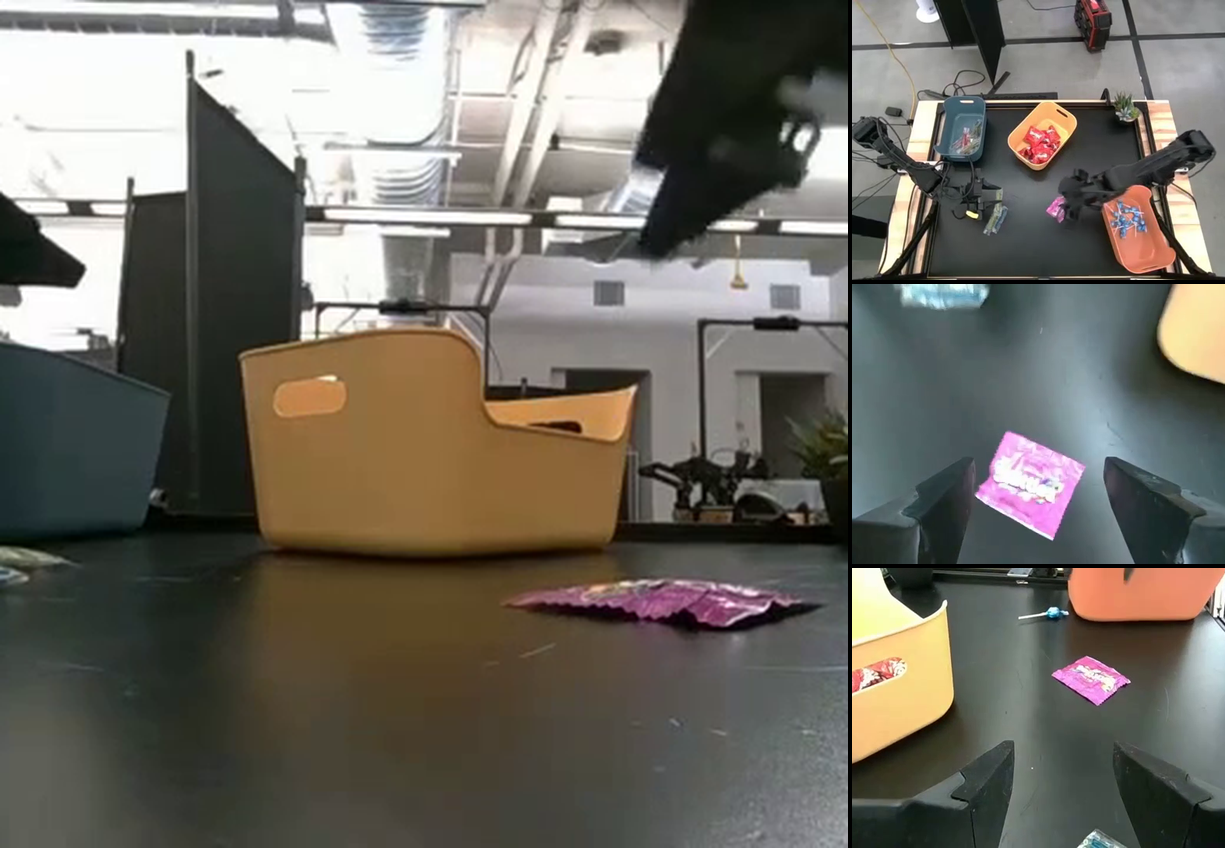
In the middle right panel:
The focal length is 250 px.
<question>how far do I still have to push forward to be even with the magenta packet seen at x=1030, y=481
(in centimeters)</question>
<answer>approx. 10.9 cm</answer>
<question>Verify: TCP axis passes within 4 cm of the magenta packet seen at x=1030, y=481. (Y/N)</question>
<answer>N</answer>
